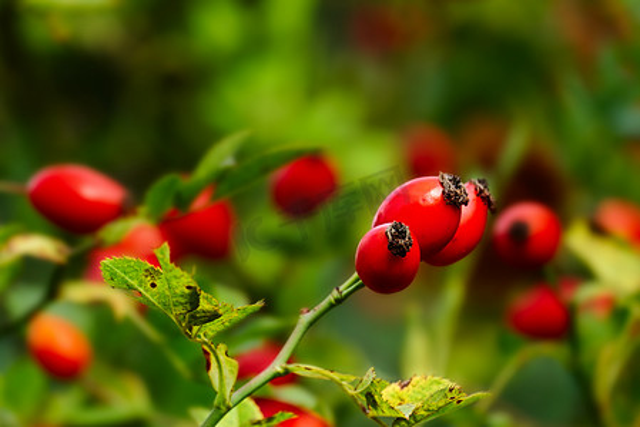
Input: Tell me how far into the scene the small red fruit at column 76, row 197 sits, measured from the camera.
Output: Approx. 29.9 cm
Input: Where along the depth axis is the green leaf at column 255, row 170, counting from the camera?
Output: Approx. 28.4 cm
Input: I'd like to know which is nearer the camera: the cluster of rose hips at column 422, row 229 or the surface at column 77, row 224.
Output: The cluster of rose hips at column 422, row 229
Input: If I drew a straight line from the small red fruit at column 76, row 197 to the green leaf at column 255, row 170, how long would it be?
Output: Approx. 4.1 cm
